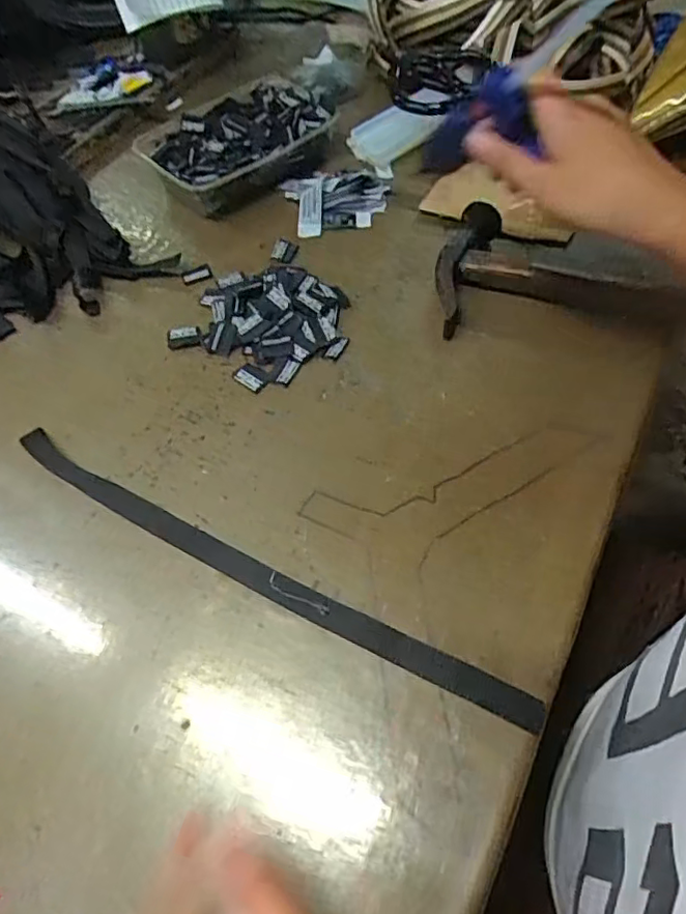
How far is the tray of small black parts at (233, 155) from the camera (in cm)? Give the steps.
Endpoints: (164, 184), (322, 103)
True size ~ 16.5 cm
Apparent size = sqrt((322 - 164)**2 + (184 - 103)**2) = 178 px
Focal length ~ 600 px
Distance = focal length * true size / apparent size = 600 * 16.5 / 178 = 55.6 cm
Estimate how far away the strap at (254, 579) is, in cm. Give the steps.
Endpoints: (19, 440), (541, 724)
True size ~ 34.7 cm
Apparent size = sqrt((541 - 19)**2 + (724 - 440)**2) = 594 px
Distance = focal length * true size / apparent size = 600 * 34.7 / 594 = 35.1 cm
